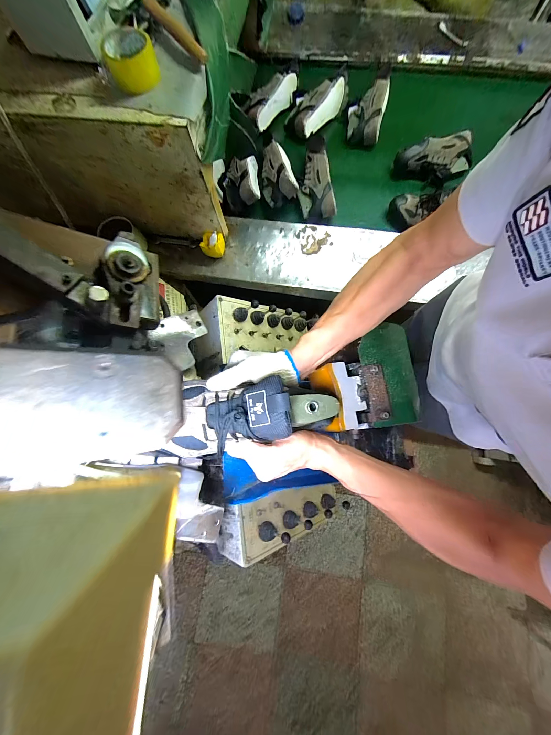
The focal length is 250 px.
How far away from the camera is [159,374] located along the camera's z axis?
0.12 m

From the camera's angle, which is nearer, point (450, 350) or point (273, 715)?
point (450, 350)

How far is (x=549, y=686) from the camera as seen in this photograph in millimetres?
1166

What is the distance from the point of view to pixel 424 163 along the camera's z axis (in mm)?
859

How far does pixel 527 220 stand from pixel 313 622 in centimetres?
164.5

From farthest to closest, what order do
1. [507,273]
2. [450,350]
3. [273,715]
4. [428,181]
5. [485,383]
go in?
[273,715] → [428,181] → [450,350] → [485,383] → [507,273]

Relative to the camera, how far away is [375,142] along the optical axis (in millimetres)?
936

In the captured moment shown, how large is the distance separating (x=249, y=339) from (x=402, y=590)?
1.49 meters

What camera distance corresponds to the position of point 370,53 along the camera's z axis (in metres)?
0.93

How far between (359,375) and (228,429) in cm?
21.4

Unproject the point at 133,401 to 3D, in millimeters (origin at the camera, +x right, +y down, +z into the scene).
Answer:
(-65, 15, 116)

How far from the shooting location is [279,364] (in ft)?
1.19

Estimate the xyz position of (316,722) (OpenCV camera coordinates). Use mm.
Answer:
(182, 1587, 1133)

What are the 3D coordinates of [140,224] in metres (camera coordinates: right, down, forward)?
(-0.428, -0.454, 0.804)

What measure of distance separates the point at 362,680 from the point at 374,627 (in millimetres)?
217

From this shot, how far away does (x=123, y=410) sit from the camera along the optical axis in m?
0.11

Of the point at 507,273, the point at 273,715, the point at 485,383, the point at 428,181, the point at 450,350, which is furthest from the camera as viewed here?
the point at 273,715

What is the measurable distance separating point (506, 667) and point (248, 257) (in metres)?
2.15

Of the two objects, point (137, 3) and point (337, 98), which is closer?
point (137, 3)

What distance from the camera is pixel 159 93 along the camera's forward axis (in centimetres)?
53.1

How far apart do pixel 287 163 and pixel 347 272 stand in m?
0.41

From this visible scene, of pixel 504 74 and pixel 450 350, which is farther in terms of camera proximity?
pixel 504 74

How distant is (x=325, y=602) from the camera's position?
122.5 centimetres
